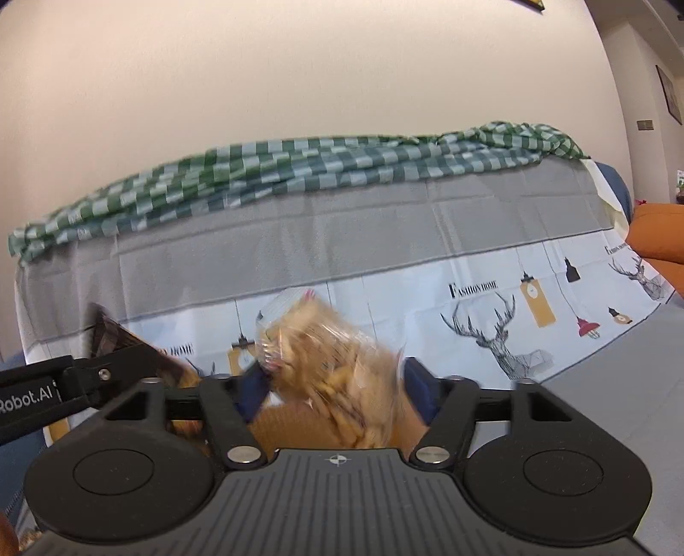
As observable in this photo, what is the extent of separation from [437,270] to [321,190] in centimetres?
27.9

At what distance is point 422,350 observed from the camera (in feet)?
1.86

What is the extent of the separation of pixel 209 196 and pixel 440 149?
20.12 inches

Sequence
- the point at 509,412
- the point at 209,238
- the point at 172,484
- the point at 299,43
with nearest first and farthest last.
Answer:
the point at 172,484 → the point at 509,412 → the point at 209,238 → the point at 299,43

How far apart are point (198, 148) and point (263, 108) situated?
18.8cm

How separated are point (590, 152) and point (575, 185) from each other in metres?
0.49

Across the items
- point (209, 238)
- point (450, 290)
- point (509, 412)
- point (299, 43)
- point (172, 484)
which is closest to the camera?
point (172, 484)

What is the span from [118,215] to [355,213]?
0.46 metres

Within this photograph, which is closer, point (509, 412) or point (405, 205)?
point (509, 412)

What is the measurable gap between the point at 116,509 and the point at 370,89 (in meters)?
0.92

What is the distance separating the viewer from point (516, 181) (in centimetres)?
70.8

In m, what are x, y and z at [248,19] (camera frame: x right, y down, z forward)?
(-0.253, -0.751, 0.634)

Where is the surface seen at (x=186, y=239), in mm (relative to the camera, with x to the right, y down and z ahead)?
(-281, -88, 540)

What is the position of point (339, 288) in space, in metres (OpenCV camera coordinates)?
(0.001, 0.002, 0.584)

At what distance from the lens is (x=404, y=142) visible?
2.191ft

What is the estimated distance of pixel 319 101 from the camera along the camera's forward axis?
2.362ft

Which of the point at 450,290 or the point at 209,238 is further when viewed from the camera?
the point at 450,290

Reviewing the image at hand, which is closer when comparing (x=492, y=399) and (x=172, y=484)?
(x=172, y=484)

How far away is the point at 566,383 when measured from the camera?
0.44 metres

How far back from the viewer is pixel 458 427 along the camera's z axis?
0.07m

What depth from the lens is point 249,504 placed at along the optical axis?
0.141ft

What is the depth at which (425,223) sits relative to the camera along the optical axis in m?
0.64

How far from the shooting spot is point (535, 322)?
59.2 centimetres
